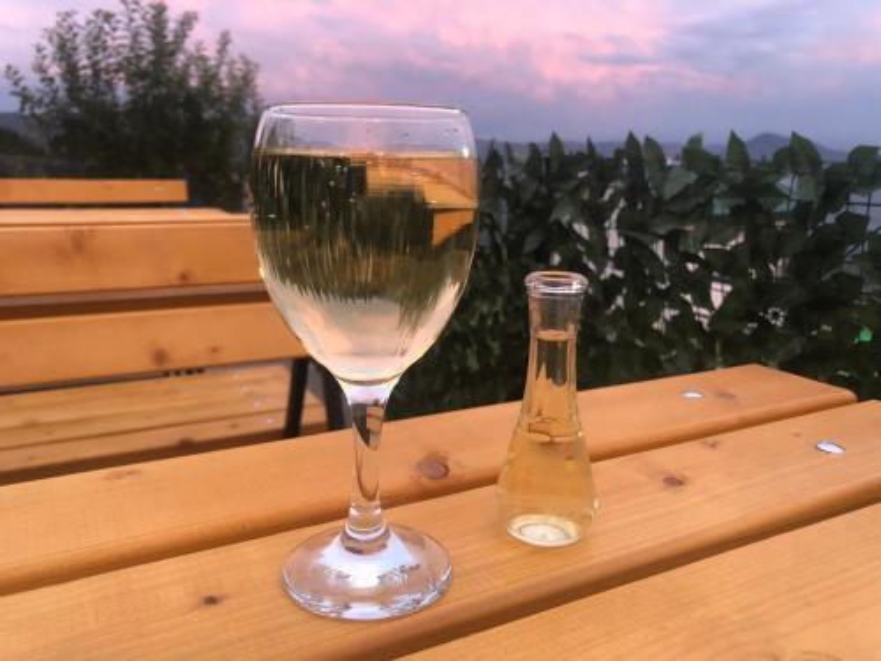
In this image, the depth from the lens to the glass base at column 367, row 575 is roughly 49.2 cm.
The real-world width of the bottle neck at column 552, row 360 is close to 1.8 cm.
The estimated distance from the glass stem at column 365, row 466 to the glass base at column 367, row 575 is 4.3 cm.
